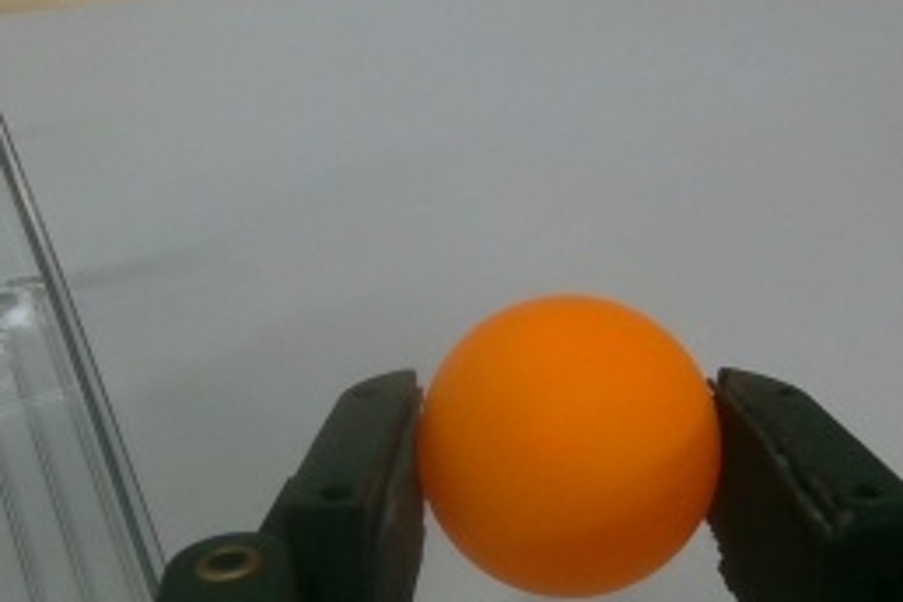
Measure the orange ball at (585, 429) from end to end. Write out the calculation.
Actual size ≈ 3.5 cm
Opposite edges: (464, 552), (674, 341)
Size in the image = sqrt((674 - 464)^2 + (552 - 341)^2) = 298 px
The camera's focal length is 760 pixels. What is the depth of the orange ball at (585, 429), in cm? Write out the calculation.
Distance from the camera = focal length * actual size / size in the image = 760 * 3.5 / 298 = 8.9 cm
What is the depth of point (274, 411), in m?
0.21
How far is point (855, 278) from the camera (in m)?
0.29
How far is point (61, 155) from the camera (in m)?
0.24
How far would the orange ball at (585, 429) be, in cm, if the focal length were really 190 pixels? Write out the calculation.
Distance from the camera = focal length * actual size / size in the image = 190 * 3.5 / 298 = 2.2 cm
